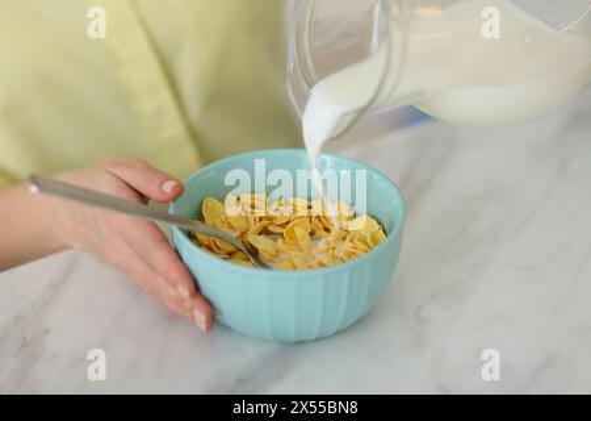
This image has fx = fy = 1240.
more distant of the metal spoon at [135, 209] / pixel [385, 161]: Pixel [385, 161].
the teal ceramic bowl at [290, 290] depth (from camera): 78.2 centimeters.
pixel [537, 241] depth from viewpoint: 93.3 centimeters.
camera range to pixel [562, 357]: 81.5 centimeters.
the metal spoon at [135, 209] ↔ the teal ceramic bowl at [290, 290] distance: 11.0 centimeters.
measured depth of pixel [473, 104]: 87.1 centimeters.
